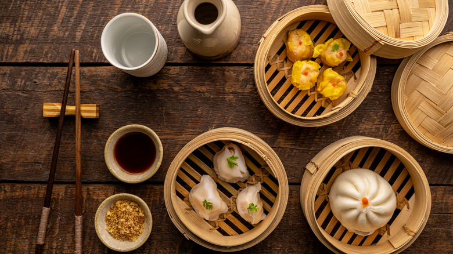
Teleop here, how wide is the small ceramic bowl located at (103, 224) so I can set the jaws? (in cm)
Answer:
8.0 cm
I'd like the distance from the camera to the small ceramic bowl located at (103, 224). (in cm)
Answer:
44.2 cm
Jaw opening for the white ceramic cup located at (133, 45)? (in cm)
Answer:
7.4 cm
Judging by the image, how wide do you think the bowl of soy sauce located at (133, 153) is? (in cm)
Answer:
8.1 cm
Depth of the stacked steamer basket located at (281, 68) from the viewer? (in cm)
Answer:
45.2 cm
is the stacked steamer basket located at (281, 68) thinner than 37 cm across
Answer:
Yes
